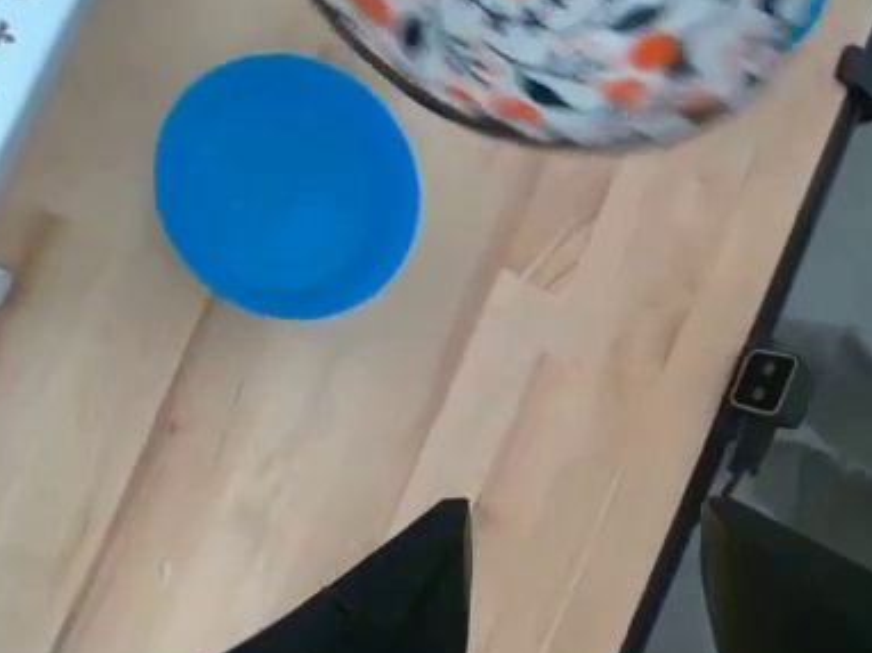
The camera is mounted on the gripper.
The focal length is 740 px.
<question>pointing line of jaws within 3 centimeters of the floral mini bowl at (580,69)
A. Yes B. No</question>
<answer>B. No</answer>
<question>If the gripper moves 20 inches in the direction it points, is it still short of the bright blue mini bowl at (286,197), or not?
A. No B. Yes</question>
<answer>A. No</answer>
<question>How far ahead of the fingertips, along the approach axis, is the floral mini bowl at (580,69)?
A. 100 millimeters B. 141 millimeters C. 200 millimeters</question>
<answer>A. 100 millimeters</answer>
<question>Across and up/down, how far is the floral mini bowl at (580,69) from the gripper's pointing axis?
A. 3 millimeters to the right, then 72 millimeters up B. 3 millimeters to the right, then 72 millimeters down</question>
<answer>A. 3 millimeters to the right, then 72 millimeters up</answer>
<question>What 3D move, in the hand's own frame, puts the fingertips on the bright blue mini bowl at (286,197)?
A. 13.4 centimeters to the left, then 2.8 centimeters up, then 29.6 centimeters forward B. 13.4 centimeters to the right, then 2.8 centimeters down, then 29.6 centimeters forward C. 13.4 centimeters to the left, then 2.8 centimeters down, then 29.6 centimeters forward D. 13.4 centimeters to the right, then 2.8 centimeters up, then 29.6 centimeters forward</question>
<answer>A. 13.4 centimeters to the left, then 2.8 centimeters up, then 29.6 centimeters forward</answer>
